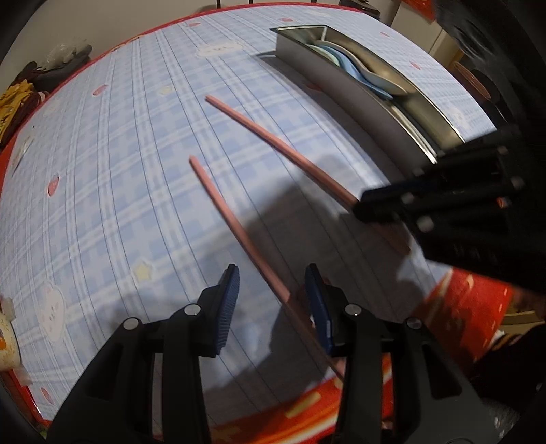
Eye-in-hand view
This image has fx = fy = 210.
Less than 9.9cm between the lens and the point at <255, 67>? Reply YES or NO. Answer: NO
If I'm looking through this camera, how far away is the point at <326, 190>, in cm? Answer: Roughly 15.2cm.
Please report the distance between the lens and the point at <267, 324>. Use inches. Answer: Estimated at 4.7in.
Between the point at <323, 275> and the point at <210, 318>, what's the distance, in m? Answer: Just about 0.082m.
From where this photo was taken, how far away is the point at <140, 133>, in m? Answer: That's 0.159m.
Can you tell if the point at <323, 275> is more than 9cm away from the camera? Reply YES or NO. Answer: YES
